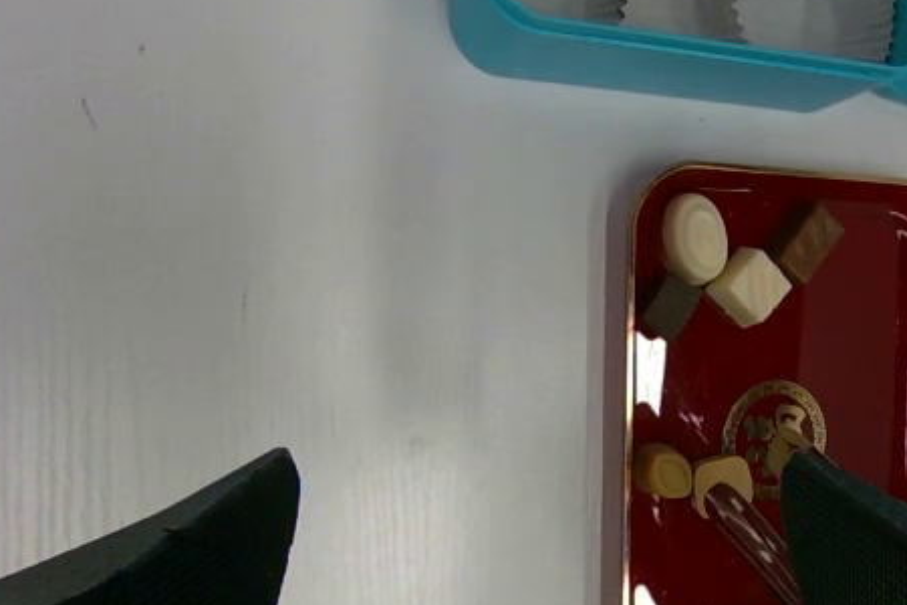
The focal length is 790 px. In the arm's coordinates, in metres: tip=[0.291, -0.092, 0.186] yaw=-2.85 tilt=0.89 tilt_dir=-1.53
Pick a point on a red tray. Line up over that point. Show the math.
Red tray: at (851, 351)
Where the gripper would land: (412, 411)
Error right in the picture ≈ 0.205 m
Error up in the picture ≈ 0.025 m
Picture right, in the arm's axes = (cos(yaw), sin(yaw)) = (cos(-2.85), sin(-2.85)) = (-0.958, -0.287)
Picture up, in the arm's axes = (-sin(yaw), cos(yaw)) = (0.287, -0.958)
Move = error right * picture right + error up * picture up = 0.205 * (-0.958, -0.287) + 0.025 * (0.287, -0.958) = (-0.189, -0.083) m
New position = tip + move = (0.291, -0.092) + (-0.189, -0.083) = (0.102, -0.175) m
Length of the move = sqrt((-0.189)^2 + (-0.083)^2) = 0.206 m
Lined up before moving (within 0.02 m)? 0.206 >= 0.02, so no
